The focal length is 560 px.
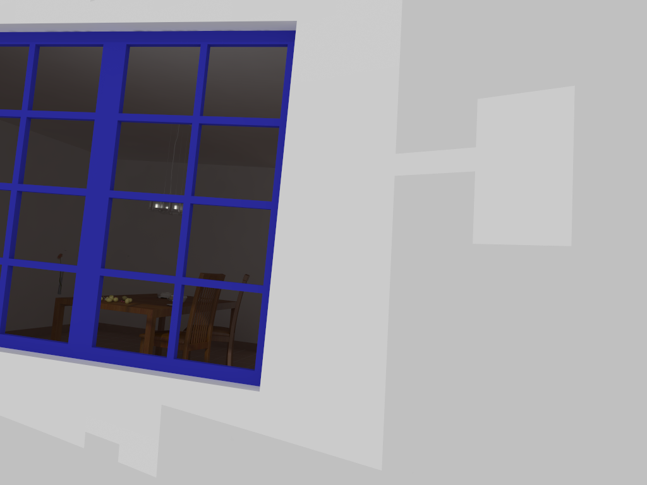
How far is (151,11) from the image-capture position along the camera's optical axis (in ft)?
7.63

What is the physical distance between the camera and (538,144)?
1940 mm

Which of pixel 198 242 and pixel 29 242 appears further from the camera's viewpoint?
pixel 198 242

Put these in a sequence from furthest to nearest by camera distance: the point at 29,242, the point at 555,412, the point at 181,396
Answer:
the point at 29,242 > the point at 181,396 > the point at 555,412

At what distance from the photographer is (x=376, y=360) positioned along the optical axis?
6.62 feet

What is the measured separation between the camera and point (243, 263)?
25.2 feet

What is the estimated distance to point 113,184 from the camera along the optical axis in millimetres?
2431

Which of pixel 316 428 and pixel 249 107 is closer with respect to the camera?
pixel 316 428

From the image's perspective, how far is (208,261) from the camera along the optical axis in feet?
25.6

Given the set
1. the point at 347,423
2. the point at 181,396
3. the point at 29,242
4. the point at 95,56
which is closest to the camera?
the point at 347,423

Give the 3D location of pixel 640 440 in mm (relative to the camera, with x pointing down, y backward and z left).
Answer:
(639, -1806, -1023)

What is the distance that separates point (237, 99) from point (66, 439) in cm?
304

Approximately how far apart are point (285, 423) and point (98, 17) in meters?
1.84

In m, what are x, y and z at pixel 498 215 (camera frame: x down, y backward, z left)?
(-0.10, -1.95, -0.61)

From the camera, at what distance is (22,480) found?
232 centimetres

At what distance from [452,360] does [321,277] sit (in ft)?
1.81

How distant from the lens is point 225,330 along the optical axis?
547 cm

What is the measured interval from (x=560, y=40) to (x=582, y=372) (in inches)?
44.7

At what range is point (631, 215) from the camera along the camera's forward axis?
6.09 feet

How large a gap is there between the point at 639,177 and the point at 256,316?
243 inches

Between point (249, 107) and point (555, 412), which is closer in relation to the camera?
point (555, 412)

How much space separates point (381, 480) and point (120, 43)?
2.08m

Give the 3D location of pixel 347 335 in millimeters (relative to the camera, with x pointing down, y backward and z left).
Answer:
(338, -2046, -89)
